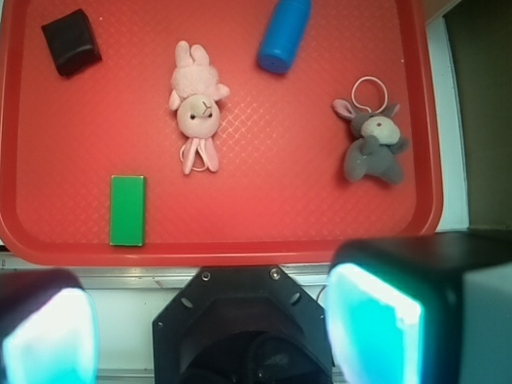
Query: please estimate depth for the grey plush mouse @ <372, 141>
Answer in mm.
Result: Approx. 270 mm
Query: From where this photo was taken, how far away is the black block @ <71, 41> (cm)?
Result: Approx. 29.2 cm
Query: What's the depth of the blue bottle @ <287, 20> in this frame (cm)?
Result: Approx. 28.8 cm
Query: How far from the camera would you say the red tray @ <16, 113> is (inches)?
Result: Approx. 11.6 in
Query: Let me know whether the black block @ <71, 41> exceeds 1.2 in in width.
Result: Yes
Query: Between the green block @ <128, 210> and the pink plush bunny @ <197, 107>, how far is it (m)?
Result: Approx. 0.109 m
